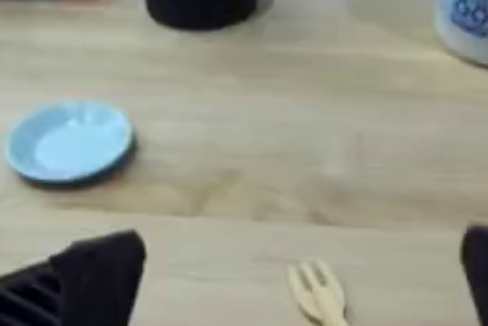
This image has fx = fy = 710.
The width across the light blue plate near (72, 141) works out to 3 in.
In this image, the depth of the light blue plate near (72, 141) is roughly 18 in.
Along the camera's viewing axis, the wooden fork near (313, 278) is 15 in out.
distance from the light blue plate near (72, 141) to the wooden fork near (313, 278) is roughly 8 in
